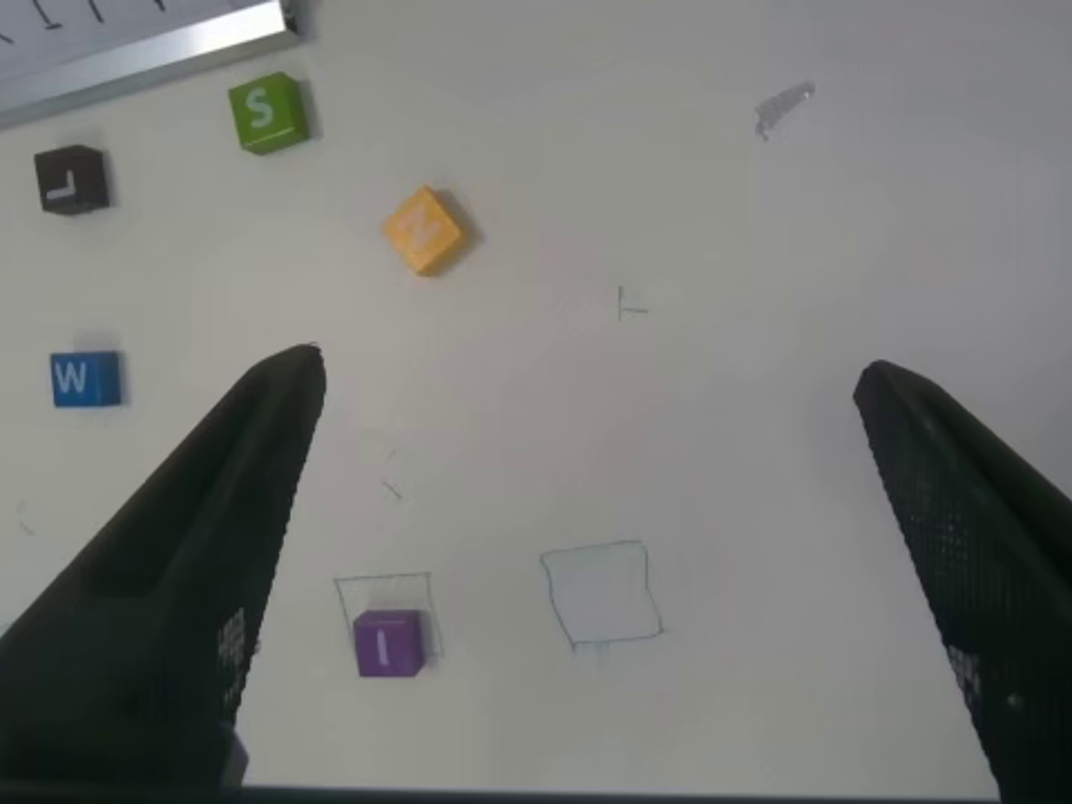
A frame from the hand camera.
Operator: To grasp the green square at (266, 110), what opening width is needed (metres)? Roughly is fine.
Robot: about 0.03 metres
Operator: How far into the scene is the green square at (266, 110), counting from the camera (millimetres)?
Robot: about 342 millimetres
